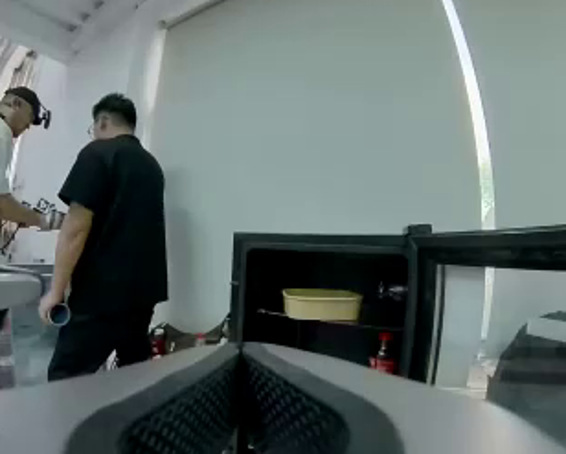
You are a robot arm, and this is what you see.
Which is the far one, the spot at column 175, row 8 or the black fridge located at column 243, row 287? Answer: spot at column 175, row 8
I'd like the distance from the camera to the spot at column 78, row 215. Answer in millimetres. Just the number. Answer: 781
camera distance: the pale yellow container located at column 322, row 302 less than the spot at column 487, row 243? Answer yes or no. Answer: no
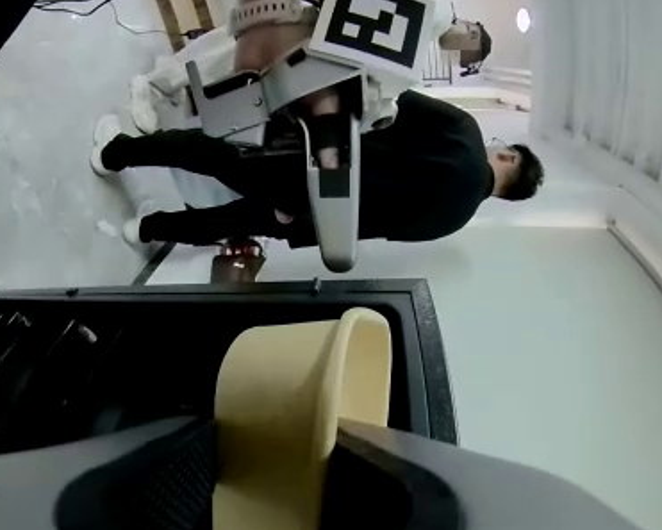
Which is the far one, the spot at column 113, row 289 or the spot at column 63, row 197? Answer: spot at column 63, row 197
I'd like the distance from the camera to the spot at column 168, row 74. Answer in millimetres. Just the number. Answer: 1083
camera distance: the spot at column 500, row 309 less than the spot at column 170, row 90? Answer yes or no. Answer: yes
